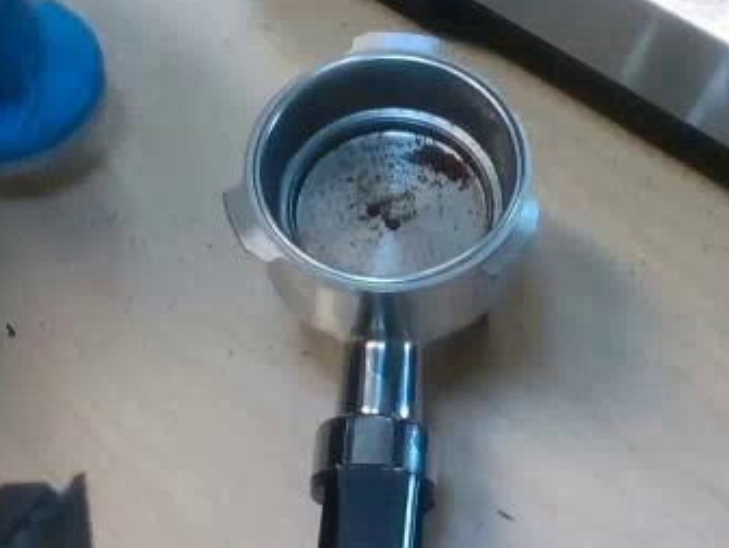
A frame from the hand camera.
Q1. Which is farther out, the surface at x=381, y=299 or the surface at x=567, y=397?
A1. surface at x=567, y=397

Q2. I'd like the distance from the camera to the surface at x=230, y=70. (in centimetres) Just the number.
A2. 37.8

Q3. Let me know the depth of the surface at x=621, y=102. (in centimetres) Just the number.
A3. 36.5

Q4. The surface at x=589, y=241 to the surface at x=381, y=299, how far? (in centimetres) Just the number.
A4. 9.0

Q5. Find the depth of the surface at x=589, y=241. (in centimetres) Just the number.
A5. 33.9

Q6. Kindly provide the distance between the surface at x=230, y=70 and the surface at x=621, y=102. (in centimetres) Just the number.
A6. 11.1

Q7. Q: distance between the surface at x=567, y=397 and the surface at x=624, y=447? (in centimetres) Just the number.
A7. 1.8

